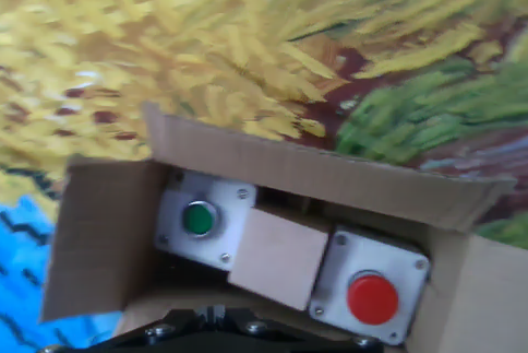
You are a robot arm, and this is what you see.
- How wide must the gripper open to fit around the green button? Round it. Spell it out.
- Two centimetres
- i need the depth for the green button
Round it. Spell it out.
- Thirty-seven centimetres
